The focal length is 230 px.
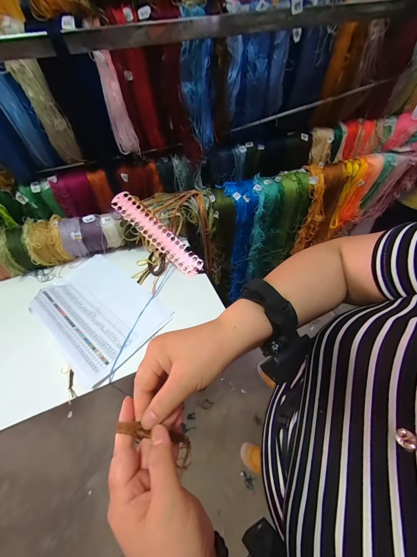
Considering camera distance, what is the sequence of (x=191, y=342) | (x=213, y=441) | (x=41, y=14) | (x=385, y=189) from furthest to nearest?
(x=213, y=441), (x=385, y=189), (x=41, y=14), (x=191, y=342)

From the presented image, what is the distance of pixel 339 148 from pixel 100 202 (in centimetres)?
84.2

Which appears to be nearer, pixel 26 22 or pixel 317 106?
pixel 26 22

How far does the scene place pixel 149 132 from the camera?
2.048 ft

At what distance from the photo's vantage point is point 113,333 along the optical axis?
0.494 m

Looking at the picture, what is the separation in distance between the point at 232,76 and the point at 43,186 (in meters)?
0.603

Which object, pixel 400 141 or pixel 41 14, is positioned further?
pixel 400 141

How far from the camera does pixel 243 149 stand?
0.739 m

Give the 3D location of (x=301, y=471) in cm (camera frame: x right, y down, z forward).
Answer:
(9.1, 19.0, 22.3)

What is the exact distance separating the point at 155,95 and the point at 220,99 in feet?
0.569

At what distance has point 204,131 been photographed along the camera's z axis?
64.7cm

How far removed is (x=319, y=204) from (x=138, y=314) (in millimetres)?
635

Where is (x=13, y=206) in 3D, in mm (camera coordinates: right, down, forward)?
(-569, -210, 663)

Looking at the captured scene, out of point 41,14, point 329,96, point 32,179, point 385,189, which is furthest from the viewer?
point 385,189

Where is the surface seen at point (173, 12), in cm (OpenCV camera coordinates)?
(-7.8, -58.6, 50.1)

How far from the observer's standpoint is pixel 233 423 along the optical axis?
1.210 m

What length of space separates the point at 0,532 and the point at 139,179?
1581mm

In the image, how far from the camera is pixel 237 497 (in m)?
1.015

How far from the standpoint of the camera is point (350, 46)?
1.991ft

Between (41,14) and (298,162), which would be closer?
(41,14)

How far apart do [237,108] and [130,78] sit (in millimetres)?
291

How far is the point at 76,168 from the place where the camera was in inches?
26.29

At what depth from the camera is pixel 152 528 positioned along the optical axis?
171 millimetres
